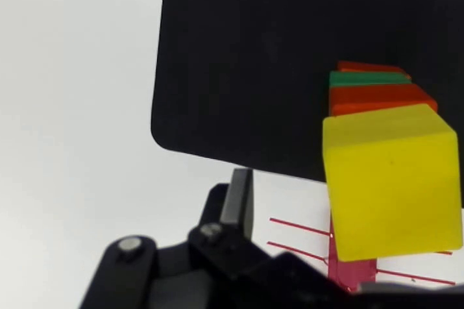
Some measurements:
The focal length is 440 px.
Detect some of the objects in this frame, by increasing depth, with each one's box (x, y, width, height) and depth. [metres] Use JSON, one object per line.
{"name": "yellow block", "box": [323, 104, 140, 158], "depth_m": 0.169}
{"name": "red block", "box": [330, 84, 108, 32], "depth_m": 0.224}
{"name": "green block", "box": [329, 71, 82, 17], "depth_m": 0.280}
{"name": "red block", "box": [337, 60, 73, 19], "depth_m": 0.336}
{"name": "red block", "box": [327, 221, 51, 71], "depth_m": 0.391}

